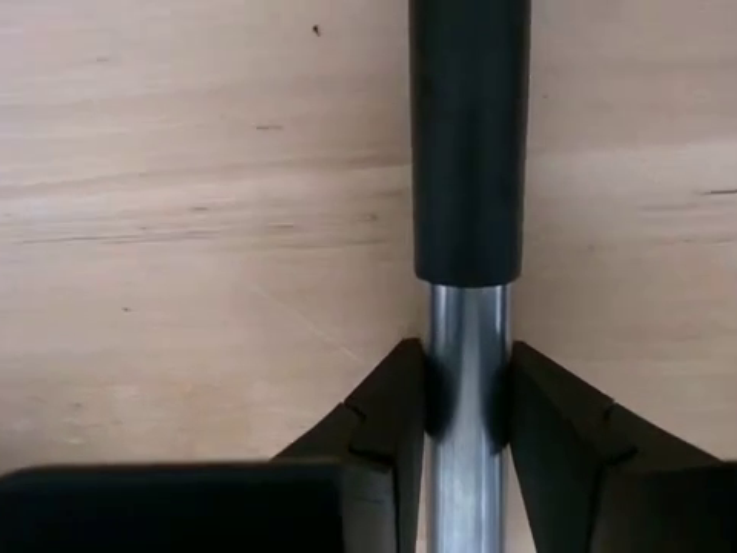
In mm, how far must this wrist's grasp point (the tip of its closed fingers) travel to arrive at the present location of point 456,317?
21

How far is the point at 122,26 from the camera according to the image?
4.31 inches

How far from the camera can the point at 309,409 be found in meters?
0.12

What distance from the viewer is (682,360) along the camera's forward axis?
0.10m

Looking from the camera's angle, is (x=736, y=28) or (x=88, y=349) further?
(x=88, y=349)

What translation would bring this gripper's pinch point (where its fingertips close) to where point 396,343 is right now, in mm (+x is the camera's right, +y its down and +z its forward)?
(-15, -5, 7)

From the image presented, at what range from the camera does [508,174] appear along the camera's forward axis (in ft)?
0.28

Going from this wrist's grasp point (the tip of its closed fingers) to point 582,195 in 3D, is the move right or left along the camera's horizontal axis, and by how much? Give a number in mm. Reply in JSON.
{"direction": "right", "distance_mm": 23}

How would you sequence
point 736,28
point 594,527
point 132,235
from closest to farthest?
point 594,527 → point 736,28 → point 132,235

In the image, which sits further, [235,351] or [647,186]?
[235,351]

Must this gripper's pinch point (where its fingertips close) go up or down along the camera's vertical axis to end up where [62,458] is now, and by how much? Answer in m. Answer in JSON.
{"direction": "down", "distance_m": 0.028}

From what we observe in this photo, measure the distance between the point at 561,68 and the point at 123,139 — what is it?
9.5 centimetres

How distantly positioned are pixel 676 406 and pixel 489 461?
0.05 m

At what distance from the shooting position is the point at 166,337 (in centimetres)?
12.5

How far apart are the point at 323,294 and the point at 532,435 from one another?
0.184ft

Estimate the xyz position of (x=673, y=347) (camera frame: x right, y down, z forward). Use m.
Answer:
(0.068, 0.016, 0.104)

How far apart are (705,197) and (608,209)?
0.02 meters

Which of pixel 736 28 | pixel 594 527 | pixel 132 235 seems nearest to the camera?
pixel 594 527

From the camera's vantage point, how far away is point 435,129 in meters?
0.09

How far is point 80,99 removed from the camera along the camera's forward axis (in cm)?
11.5

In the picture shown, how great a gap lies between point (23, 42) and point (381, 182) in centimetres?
8.2

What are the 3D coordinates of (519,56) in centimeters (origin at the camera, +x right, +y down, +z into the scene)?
(2.6, -3.7, 8.1)

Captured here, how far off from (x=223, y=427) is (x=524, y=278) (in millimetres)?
83

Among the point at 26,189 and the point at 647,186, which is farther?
the point at 26,189

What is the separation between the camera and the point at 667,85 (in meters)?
0.09

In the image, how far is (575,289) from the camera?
0.10 meters

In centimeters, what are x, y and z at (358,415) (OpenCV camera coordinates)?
(-0.1, 2.0, 7.2)
